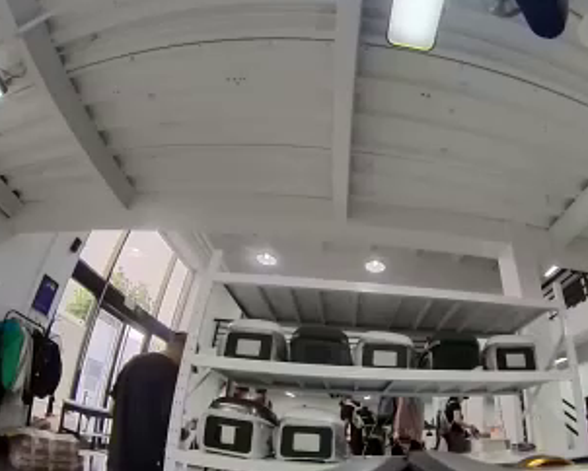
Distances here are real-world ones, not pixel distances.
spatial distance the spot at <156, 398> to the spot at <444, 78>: 2.24 m
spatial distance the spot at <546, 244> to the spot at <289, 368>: 2.31 m
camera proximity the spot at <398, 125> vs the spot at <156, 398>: The spot at <156, 398>
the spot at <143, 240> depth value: 5.24 m
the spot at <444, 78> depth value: 1.42 m
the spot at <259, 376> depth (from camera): 1.44 m
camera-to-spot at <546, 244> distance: 1.90 m
